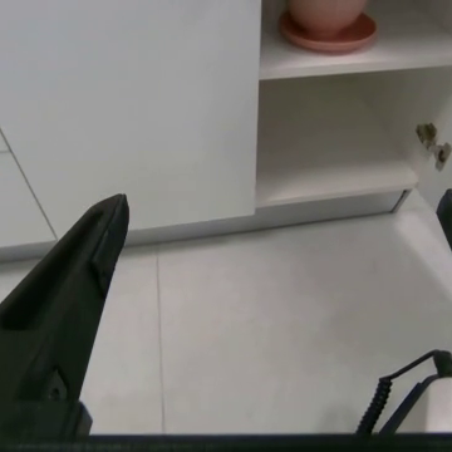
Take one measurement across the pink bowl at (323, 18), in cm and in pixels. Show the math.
Physical size ≈ 10.7 cm
Endpoints: (293, 18), (357, 18)
Apparent size = 357 - 293 = 64 px
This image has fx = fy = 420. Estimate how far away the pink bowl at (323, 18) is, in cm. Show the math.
Distance from the camera = focal length × physical size / apparent size = 420 × 10.7 / 64 = 70.2 cm
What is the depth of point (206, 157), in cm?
72.4
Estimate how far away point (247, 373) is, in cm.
74.2
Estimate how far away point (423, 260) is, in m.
0.92
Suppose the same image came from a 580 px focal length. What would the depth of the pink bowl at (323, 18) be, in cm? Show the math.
Distance from the camera = focal length × physical size / apparent size = 580 × 10.7 / 64 = 97.0 cm
